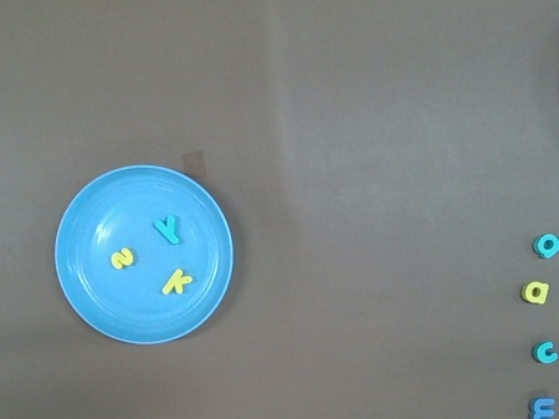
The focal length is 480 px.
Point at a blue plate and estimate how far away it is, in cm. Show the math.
Pixel: (147, 210)
Edges: (144, 165), (144, 343)
Span in the image = 343 - 165 = 178 px
Actual span ~ 19.8 cm
Distance = focal length * actual span / span in the image = 480 * 19.8 / 178 = 53.4 cm
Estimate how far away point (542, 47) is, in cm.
53.2
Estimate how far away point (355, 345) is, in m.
0.564
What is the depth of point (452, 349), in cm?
56.3
